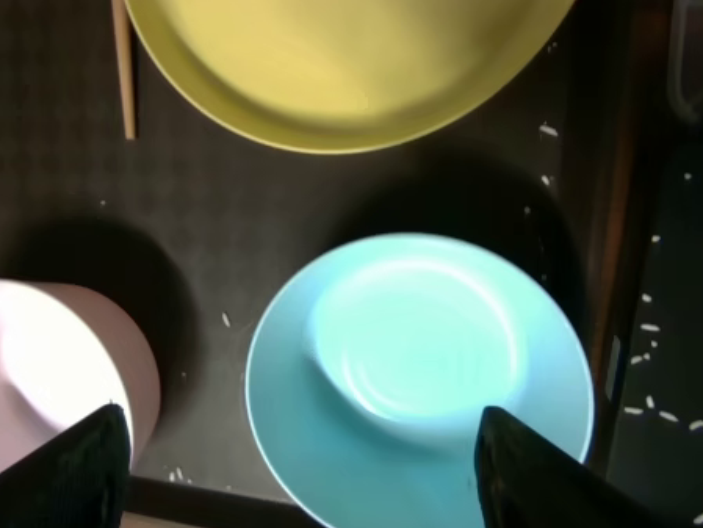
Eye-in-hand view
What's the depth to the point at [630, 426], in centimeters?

21.8

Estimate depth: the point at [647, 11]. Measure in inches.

7.7

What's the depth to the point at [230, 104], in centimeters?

21.3

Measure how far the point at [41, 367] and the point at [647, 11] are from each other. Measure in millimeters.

313

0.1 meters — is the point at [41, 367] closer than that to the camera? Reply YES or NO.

NO

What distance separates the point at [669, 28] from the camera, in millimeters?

194

